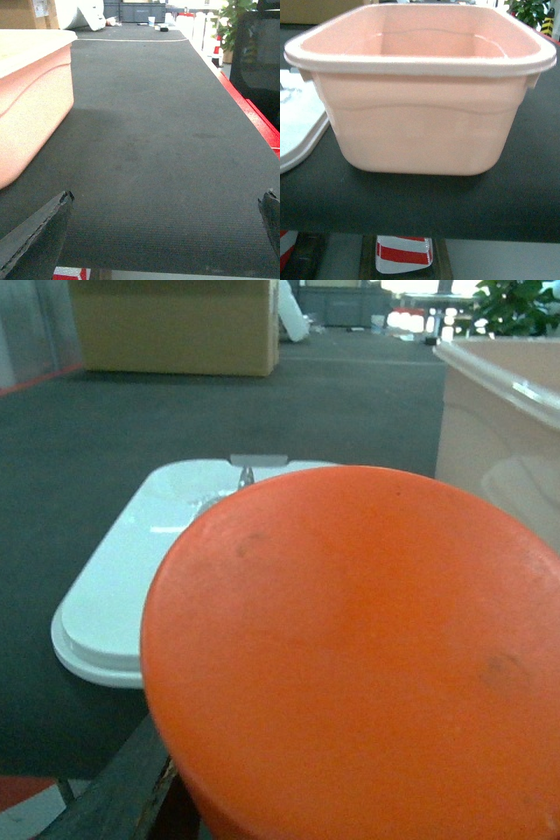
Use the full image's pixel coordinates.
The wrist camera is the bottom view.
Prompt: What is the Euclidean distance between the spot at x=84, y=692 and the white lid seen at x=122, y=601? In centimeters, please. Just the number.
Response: 6.9

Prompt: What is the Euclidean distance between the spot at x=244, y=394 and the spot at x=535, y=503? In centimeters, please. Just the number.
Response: 79.8

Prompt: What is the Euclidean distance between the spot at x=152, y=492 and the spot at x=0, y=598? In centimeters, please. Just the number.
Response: 18.0

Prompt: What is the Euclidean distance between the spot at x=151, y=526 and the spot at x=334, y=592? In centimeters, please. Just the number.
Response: 37.1

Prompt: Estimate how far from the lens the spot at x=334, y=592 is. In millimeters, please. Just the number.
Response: 65

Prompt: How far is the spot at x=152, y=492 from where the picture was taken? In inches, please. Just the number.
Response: 18.6

